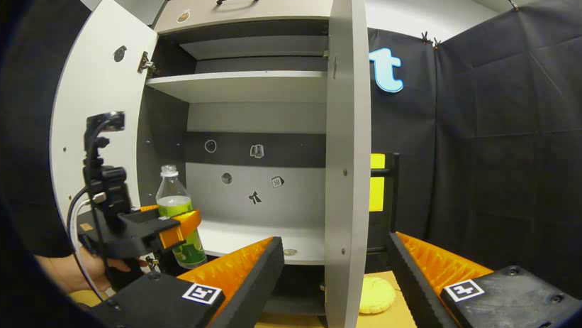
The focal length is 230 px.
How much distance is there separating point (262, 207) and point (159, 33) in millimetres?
679

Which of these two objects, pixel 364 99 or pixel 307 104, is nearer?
pixel 364 99

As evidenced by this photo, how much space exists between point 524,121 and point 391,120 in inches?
24.81

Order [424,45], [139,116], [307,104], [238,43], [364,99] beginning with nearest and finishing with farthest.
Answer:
[364,99]
[139,116]
[238,43]
[307,104]
[424,45]

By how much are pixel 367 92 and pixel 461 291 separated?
176 mm

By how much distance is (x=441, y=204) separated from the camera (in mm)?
949

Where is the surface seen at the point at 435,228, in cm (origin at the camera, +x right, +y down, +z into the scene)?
(72.1, 41.2, 96.5)

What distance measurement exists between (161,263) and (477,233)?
1.18 metres

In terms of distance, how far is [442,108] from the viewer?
94.5cm

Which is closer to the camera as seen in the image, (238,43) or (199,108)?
(238,43)

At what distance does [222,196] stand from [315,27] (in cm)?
65.2

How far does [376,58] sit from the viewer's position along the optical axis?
37.79 inches

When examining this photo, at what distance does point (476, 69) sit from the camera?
2.276ft

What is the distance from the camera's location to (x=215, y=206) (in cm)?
76.5

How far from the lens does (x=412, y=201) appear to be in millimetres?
1017

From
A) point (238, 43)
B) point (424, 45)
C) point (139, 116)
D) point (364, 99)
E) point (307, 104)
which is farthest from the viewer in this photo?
point (424, 45)

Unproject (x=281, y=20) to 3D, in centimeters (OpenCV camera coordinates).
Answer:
(-3.7, -37.0, 43.2)

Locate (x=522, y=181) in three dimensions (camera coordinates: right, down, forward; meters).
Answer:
(0.835, 0.117, 0.514)

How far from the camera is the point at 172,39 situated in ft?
1.61

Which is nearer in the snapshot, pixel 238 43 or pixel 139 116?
pixel 139 116

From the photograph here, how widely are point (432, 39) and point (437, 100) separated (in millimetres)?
469

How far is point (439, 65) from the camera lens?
3.084 feet

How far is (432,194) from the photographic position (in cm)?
100.9
